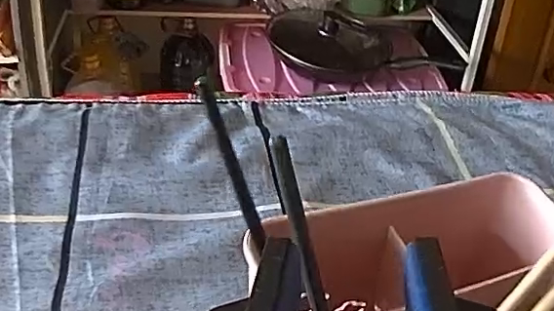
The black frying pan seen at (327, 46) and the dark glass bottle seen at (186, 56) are 44.0 centimeters apart.
